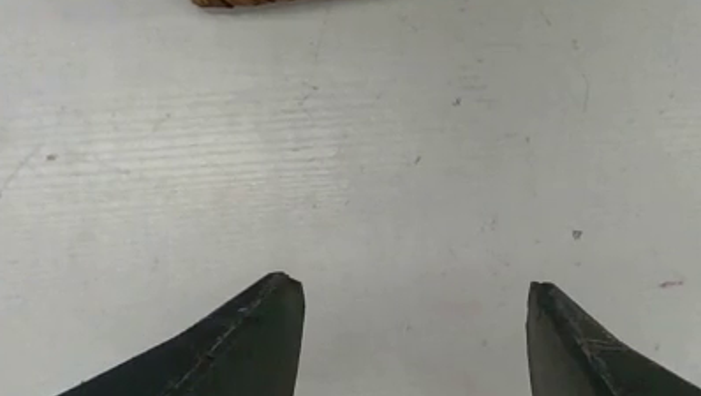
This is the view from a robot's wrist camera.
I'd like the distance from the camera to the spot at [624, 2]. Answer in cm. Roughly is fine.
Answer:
Close to 37 centimetres.
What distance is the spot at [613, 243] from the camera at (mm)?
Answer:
It's about 363 millimetres away.
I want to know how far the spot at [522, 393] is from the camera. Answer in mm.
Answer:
It's 356 millimetres away.
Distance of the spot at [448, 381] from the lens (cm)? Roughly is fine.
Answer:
Somewhere near 35 centimetres.
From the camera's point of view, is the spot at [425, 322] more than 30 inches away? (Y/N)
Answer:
N
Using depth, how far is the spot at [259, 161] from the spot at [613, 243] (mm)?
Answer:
I get 175 millimetres.
